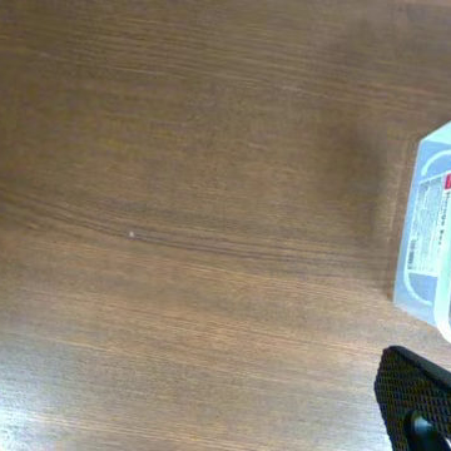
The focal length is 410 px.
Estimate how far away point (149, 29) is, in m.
0.40
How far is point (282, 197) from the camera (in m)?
0.39
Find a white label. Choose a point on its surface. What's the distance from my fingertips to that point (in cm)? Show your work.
Where the fingertips would meet: pixel (184, 370), depth ≈ 9.5 cm
White label: pixel (430, 214), depth ≈ 31.6 cm
Ahead = object depth - fingertip depth = 31.6 - 9.5 = 22.1 cm
Right of the fingertips ≈ 19.0 cm
Down from the fingertips ≈ -4.3 cm
Total distance = √(ahead² + right² + down²) = √(22.1² + 19.0² + (-4.3)²) = 29.5 cm
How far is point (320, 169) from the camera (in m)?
0.39
